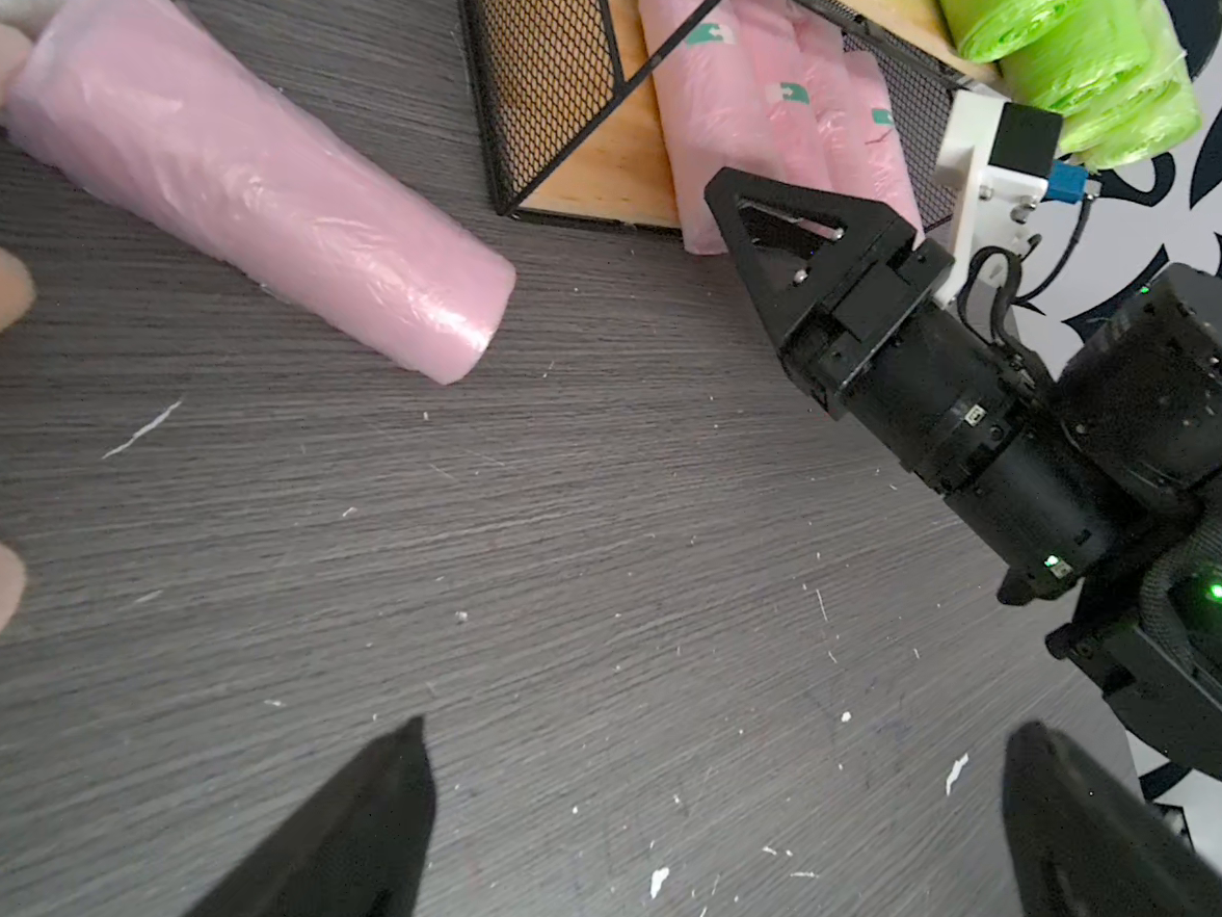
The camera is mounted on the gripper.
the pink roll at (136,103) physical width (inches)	2
